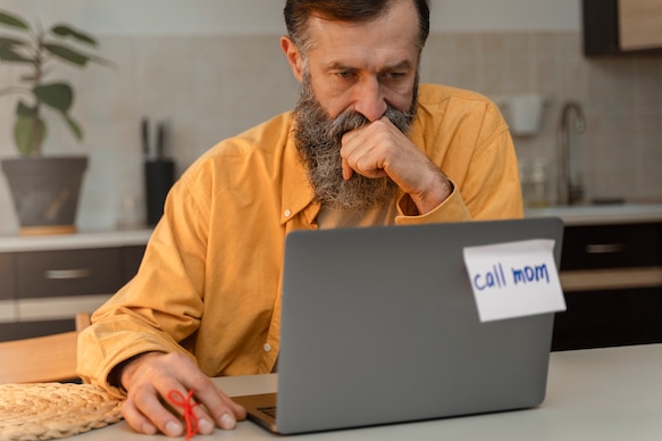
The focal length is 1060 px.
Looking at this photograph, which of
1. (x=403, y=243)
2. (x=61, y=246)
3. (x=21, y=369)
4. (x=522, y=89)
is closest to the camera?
(x=403, y=243)

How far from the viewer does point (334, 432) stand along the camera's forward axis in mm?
1246

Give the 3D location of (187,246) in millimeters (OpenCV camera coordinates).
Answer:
(-260, 46, 1924)

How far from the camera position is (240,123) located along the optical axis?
166 inches

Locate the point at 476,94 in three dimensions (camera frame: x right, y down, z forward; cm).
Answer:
(30, -25, 215)

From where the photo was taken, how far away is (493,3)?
4.42 metres

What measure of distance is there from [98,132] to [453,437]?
312cm

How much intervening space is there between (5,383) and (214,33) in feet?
8.62

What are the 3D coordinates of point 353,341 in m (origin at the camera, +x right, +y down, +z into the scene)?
(0.03, 0.14, 1.20)

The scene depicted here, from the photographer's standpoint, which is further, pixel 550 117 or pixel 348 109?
pixel 550 117

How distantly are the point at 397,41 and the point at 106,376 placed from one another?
2.53 ft

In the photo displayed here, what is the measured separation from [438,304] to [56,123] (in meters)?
3.12

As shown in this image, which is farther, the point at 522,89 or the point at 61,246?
the point at 522,89

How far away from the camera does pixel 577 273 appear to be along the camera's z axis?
12.7 ft

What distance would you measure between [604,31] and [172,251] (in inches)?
118

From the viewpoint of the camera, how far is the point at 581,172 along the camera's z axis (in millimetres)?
4541

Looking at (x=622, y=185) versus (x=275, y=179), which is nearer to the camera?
(x=275, y=179)

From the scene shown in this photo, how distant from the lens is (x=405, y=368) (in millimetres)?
1231

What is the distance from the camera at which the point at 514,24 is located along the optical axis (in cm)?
445

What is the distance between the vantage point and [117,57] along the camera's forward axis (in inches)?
161

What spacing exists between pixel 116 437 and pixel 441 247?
46cm

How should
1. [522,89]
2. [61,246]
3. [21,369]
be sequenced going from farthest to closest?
1. [522,89]
2. [61,246]
3. [21,369]

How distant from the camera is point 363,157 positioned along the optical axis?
5.51ft
